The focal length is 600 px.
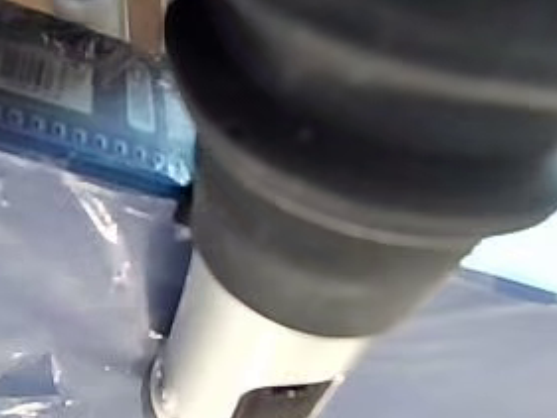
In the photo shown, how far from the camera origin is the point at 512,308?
4.49 inches

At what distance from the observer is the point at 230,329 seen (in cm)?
8.4

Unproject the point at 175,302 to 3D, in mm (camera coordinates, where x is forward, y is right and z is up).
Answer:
(92, -16, -14)

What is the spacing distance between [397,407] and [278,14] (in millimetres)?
98

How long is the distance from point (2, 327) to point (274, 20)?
6.9cm

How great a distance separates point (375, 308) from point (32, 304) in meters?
0.054

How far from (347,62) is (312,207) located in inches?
0.59

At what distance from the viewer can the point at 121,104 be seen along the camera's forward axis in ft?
0.273

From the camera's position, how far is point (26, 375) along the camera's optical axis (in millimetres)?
100

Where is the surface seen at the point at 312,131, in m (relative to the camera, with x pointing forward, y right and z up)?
(0.059, 0.003, 0.007)

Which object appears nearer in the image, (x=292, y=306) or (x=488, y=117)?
(x=488, y=117)

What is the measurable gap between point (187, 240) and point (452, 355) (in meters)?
0.062

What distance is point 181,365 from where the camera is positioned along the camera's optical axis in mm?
95

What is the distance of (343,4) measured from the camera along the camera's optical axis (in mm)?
51

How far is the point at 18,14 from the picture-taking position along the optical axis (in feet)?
0.281

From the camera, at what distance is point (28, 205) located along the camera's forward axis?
7.9 cm

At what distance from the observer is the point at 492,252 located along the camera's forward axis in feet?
0.371

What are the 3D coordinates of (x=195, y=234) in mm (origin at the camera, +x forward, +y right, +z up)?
(81, -11, -3)
